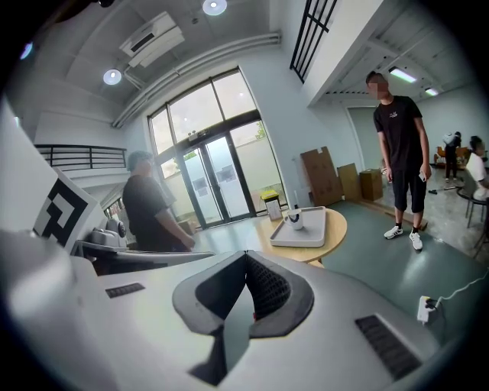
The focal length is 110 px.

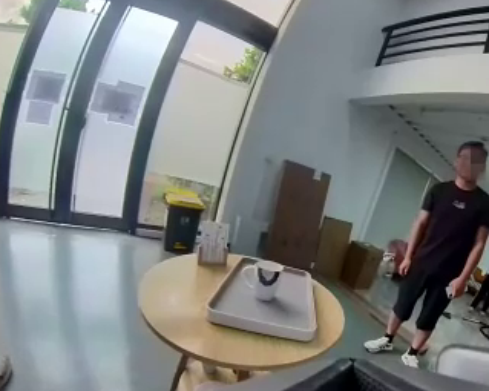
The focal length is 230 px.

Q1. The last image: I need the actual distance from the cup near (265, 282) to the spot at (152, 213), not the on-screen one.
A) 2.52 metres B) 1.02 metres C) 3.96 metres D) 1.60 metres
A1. A

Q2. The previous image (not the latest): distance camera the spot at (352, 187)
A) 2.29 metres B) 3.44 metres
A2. A

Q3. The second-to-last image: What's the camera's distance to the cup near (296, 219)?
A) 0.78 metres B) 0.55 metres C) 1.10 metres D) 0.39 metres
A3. B

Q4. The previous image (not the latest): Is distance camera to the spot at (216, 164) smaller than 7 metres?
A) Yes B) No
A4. A

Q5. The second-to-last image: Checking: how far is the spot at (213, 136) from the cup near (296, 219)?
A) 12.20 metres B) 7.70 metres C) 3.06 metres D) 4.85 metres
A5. C

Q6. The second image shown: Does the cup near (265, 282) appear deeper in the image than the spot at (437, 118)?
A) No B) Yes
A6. A

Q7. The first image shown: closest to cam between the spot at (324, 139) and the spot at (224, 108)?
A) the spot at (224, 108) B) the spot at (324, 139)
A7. B

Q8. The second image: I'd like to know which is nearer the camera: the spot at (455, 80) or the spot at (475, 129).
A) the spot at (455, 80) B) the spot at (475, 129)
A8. A

